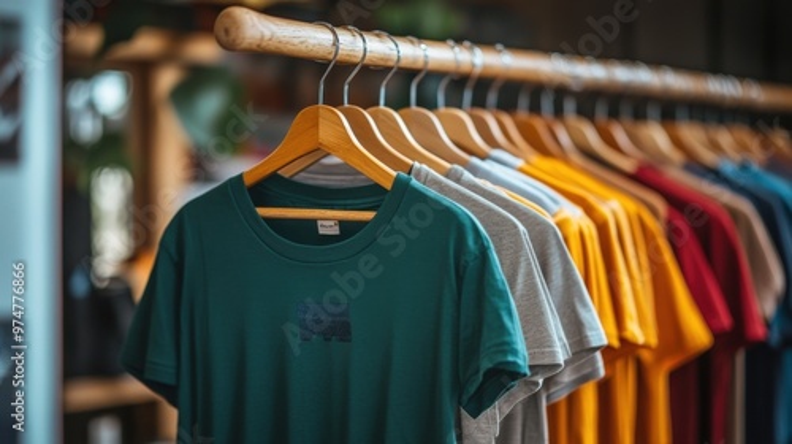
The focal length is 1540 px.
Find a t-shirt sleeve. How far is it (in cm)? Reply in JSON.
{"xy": [487, 335], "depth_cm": 203.6}
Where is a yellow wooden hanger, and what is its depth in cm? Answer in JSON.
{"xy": [325, 140], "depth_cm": 215.1}
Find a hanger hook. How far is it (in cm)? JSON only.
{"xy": [331, 62], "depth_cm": 218.6}
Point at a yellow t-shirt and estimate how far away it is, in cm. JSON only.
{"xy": [607, 251], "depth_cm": 238.0}
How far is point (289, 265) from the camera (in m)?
2.137
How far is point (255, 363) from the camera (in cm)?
215.4
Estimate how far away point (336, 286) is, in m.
2.115
